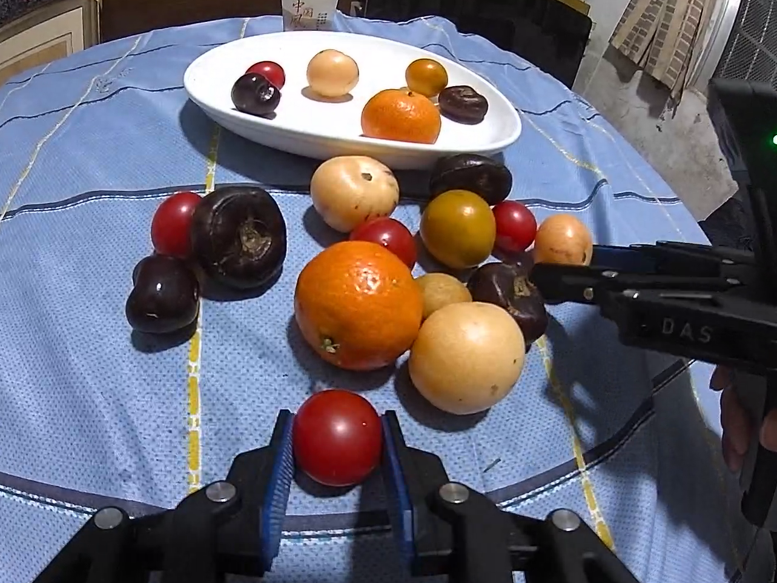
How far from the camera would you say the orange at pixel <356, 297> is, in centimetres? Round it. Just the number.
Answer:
11
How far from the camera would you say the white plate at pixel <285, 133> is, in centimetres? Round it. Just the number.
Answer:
17
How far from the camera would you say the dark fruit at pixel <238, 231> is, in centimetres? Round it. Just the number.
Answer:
14
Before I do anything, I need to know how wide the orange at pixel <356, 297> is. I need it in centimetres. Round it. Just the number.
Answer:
4
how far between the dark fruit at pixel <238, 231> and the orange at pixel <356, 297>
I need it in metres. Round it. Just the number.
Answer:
0.06
